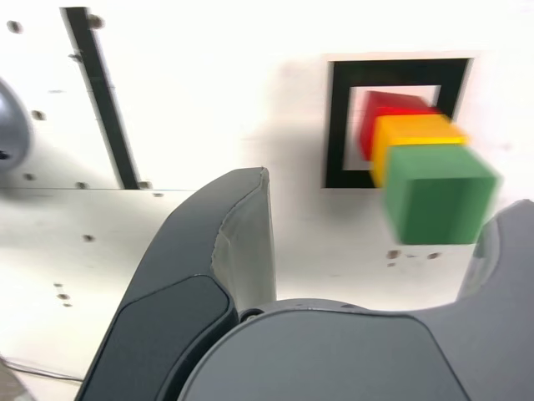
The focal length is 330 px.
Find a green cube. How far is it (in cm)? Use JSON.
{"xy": [440, 188], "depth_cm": 15.4}
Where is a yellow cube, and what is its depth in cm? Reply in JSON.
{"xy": [421, 129], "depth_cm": 19.0}
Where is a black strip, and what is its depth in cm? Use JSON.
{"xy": [75, 16], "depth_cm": 23.1}
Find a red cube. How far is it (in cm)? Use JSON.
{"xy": [380, 104], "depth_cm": 22.3}
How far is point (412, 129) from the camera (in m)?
0.19
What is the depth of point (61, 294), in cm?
40.6
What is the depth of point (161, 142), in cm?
27.9
